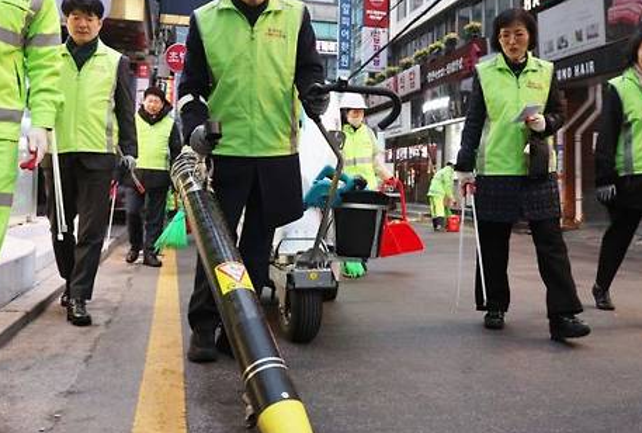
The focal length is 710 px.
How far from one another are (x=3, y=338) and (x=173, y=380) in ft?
3.39

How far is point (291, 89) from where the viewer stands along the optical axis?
3284mm

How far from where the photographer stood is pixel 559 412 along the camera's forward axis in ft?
8.39

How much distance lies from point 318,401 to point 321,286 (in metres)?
0.85

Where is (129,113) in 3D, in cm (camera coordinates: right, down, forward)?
(-121, -65, 446)

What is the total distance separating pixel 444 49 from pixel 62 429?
63.6 ft

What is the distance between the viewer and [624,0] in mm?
11161

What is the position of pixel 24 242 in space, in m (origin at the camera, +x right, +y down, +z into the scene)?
(-2.10, 0.18, 5.02)

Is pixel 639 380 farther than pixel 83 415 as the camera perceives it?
Yes

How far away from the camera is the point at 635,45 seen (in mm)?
4586

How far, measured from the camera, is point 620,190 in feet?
15.0

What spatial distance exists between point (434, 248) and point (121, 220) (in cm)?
509

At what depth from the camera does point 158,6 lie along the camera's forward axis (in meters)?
18.4

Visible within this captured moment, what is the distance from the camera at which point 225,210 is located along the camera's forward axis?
3242 millimetres

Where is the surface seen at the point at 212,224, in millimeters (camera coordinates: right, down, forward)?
(-402, 28, 2637)

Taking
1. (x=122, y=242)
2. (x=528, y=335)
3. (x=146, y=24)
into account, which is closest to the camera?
(x=528, y=335)

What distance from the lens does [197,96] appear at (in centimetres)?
324

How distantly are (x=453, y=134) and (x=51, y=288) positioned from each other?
16305 millimetres

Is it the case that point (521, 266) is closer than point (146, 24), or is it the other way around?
point (521, 266)

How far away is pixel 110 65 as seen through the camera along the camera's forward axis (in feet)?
14.2

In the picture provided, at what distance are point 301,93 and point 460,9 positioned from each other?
19.4 metres

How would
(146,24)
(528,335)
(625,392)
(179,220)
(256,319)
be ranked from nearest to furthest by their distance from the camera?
(256,319) < (625,392) < (528,335) < (179,220) < (146,24)

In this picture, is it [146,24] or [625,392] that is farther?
[146,24]
